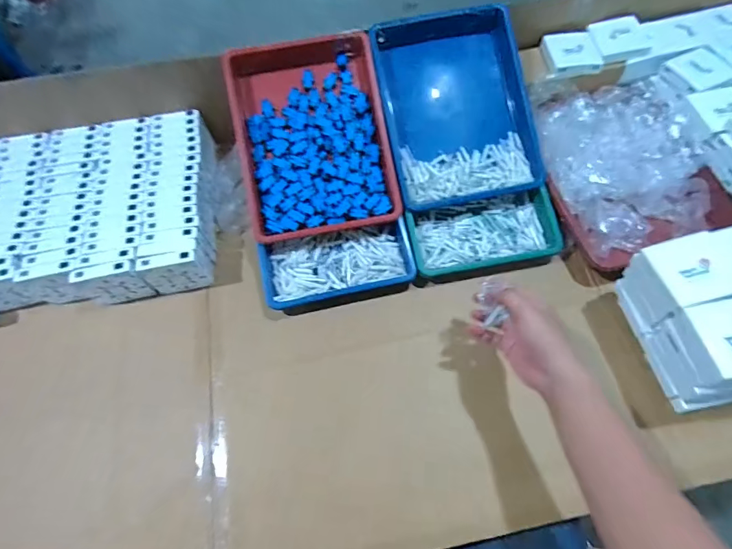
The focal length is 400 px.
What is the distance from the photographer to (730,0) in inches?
31.35

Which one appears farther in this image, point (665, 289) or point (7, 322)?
point (7, 322)

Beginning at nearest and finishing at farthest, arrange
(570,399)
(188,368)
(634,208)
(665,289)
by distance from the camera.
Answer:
1. (570,399)
2. (665,289)
3. (188,368)
4. (634,208)

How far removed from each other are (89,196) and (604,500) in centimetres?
81.7

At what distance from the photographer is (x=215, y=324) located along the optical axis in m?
0.649

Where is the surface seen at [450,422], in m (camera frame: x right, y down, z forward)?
(0.119, 0.209, 0.572)

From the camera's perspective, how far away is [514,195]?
2.301 feet

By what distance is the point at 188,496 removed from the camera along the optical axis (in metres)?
0.526

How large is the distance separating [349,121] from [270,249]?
0.251 meters

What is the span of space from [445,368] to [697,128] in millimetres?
580

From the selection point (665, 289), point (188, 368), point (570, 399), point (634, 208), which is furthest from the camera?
point (634, 208)

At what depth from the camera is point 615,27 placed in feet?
2.407

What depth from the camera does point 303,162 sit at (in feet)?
2.203

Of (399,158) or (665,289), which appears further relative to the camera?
(399,158)

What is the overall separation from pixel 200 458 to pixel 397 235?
1.424 ft

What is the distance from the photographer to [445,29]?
0.698 metres

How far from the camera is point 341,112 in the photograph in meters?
0.677

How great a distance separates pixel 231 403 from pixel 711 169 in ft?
2.770

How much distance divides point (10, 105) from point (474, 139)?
0.930m

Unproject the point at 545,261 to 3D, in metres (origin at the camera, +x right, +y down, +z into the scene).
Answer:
(0.298, -0.021, 0.669)

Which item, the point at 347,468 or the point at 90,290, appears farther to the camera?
the point at 90,290

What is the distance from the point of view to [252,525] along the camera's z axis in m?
0.514

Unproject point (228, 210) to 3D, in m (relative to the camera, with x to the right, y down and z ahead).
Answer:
(-0.246, -0.116, 0.721)
